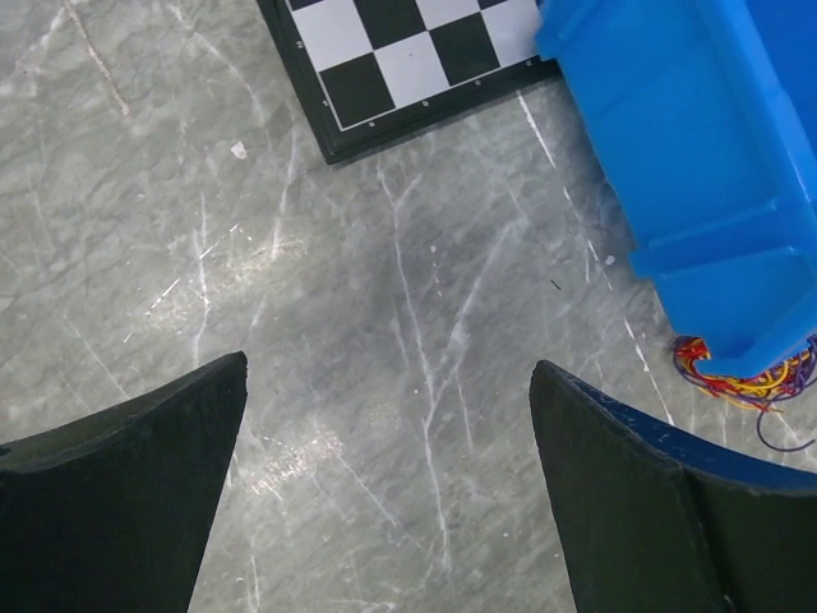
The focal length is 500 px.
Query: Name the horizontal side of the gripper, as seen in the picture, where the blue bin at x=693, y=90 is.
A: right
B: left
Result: A
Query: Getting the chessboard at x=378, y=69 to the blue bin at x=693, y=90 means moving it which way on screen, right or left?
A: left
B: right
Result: B
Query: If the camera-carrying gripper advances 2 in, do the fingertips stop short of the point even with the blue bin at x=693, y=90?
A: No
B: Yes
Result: B
